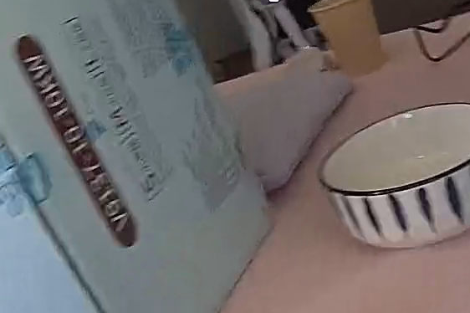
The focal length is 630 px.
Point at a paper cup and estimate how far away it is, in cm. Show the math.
Pixel: (350, 30)
Edge pixels: (325, 40), (378, 26)
Size in pixels = √((378 - 325)² + (40 - 26)²) = 55 px
True size ≈ 6.1 cm
Distance from the camera = focal length · true size / size in pixels = 630 · 6.1 / 55 = 69.9 cm
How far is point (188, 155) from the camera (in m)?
0.358
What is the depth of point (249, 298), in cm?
36.4
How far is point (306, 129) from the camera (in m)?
0.540
